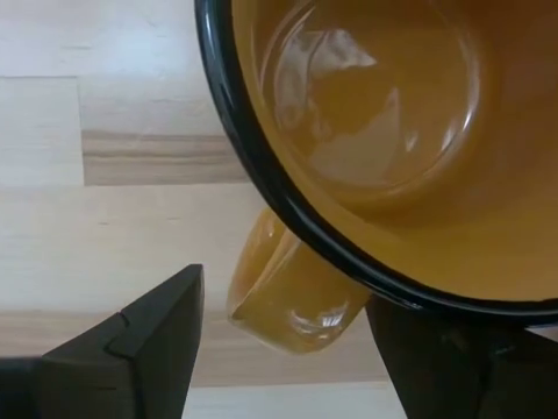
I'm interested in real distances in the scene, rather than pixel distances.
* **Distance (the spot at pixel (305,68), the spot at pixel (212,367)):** 13 cm.
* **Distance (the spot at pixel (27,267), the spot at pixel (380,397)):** 17 cm.
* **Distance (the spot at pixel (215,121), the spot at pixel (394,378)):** 11 cm.
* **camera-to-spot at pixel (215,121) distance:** 15 cm.
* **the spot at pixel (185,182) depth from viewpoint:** 15 cm.
